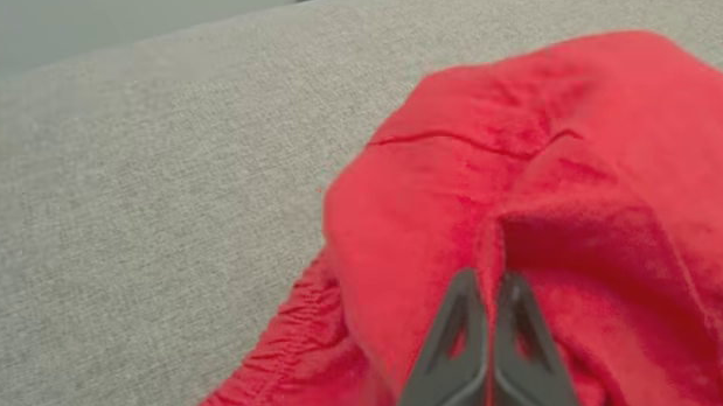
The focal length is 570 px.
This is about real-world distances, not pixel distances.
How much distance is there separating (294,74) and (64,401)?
18.1cm

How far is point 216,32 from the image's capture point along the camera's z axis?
0.358 metres

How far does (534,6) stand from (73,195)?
25.9cm

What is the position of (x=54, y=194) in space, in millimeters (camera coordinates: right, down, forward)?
(-119, -3, 248)

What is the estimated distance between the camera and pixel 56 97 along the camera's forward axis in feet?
1.022

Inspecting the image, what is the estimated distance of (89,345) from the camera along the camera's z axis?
19.2 cm

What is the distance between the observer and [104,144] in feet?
0.889

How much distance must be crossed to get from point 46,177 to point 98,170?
21 mm

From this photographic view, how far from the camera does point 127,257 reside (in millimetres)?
218

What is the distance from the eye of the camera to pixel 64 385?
183mm

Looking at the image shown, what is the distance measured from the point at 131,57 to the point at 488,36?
192 mm

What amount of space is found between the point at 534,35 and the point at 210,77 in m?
0.169

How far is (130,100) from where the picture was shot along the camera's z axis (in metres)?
0.298

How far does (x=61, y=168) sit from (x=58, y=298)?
72 mm

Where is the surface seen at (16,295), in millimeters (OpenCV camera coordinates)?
(-114, 32, 211)

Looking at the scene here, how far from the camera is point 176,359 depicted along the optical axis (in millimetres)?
185

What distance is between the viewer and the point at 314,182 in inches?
9.30

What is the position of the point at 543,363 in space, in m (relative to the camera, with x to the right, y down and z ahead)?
(0.026, 0.023, 0.078)
